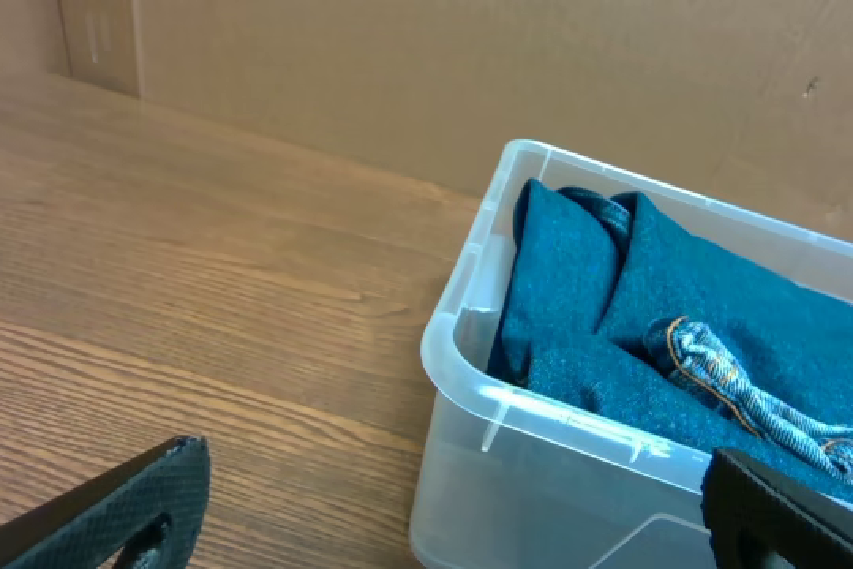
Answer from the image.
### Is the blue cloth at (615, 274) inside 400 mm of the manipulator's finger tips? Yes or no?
yes

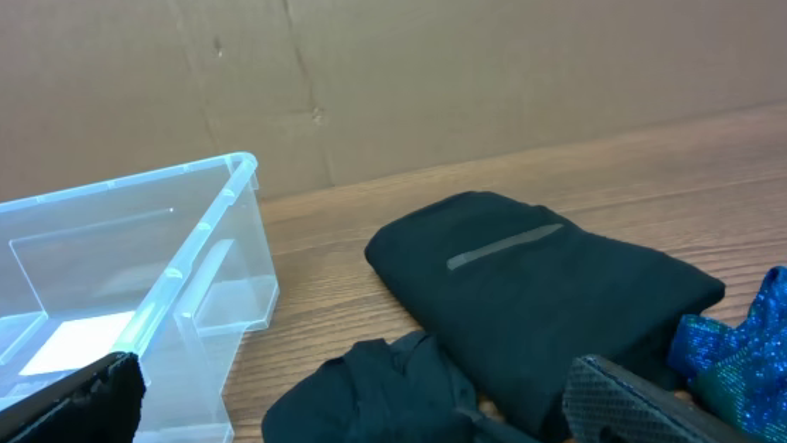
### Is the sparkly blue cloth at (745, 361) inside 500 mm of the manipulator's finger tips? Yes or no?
yes

